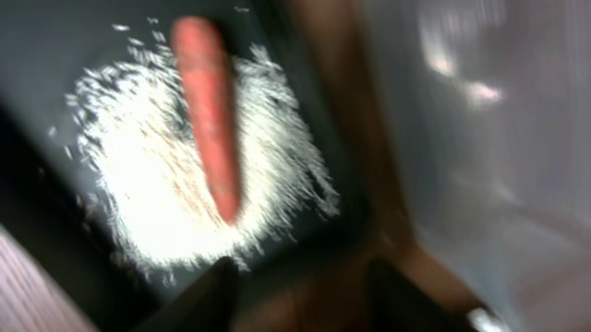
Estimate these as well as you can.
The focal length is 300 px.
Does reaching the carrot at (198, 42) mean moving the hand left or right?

left

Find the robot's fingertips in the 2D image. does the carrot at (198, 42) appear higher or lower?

higher

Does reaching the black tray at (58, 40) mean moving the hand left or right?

left

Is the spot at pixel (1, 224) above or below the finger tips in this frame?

above

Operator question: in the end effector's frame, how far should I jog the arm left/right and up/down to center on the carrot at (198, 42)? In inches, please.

2.2in left and 2.4in up

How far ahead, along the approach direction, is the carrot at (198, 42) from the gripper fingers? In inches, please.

about 4.4in

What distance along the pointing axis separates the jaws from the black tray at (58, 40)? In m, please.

about 0.120m

